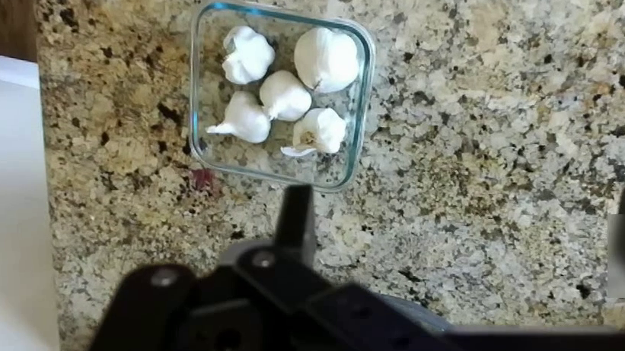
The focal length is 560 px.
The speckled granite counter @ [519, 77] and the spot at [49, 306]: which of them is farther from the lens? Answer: spot at [49, 306]
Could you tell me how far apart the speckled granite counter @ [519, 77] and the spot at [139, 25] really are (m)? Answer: 0.377
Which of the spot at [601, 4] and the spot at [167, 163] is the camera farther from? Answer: spot at [167, 163]
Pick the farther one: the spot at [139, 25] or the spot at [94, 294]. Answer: spot at [94, 294]
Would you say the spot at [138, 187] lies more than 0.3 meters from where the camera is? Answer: yes
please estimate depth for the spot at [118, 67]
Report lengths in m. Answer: 0.603
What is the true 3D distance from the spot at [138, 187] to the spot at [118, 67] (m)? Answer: 0.141
